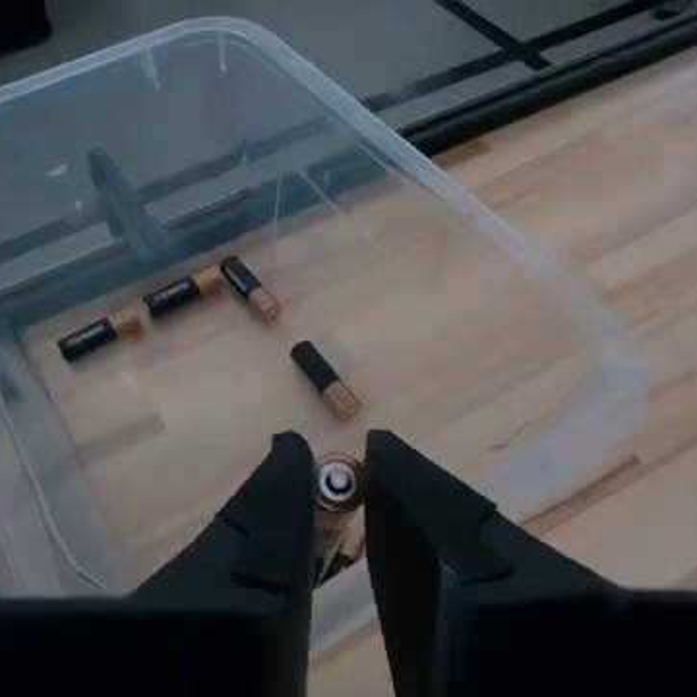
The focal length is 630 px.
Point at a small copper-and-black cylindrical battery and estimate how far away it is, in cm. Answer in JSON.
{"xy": [341, 399], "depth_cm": 33.3}
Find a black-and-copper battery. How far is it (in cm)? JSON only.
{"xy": [264, 303], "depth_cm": 36.9}
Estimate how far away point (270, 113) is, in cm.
28.4
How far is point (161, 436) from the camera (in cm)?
33.3
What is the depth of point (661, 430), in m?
0.321
